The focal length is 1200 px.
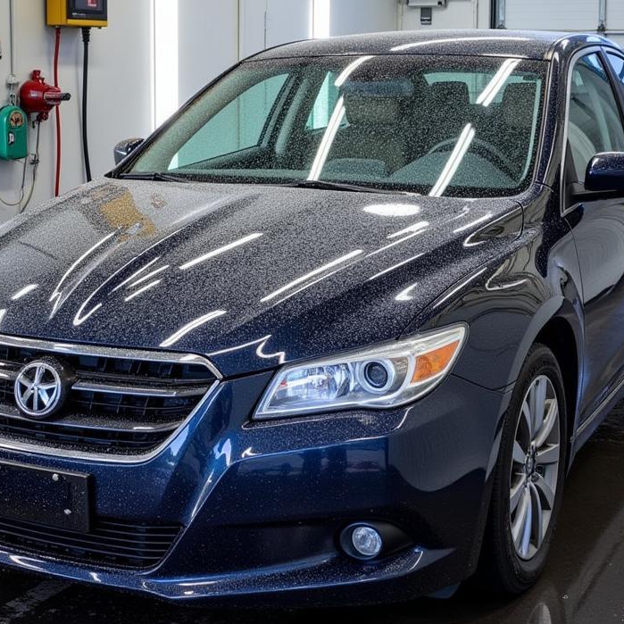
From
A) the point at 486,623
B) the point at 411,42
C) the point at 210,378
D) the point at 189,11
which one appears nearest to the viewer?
the point at 210,378

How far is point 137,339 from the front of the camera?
2409mm

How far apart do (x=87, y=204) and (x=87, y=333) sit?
0.90 m

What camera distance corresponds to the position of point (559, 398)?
3042mm

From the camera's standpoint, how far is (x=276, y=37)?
9.36 m

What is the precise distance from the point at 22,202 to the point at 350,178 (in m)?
3.59

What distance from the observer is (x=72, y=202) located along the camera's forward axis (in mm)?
3321

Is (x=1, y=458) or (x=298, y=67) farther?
(x=298, y=67)

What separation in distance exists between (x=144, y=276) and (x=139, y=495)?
0.53 meters

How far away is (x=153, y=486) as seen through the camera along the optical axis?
2332 mm

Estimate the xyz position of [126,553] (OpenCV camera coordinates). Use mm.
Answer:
(-376, 490, 2433)

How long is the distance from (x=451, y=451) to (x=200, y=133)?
165 centimetres

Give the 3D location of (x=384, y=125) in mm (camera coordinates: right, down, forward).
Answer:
(205, -529, 3399)

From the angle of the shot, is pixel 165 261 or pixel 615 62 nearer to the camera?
pixel 165 261

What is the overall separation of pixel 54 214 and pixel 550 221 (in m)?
1.31

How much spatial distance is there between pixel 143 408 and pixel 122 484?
15cm

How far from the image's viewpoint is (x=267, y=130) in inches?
142

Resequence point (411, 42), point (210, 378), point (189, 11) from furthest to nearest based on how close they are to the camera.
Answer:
1. point (189, 11)
2. point (411, 42)
3. point (210, 378)

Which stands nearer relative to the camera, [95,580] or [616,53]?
[95,580]

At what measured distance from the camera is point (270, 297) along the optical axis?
2506mm

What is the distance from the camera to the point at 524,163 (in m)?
3.18

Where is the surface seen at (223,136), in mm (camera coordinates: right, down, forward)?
(-273, -543, 3692)

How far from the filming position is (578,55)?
12.0ft
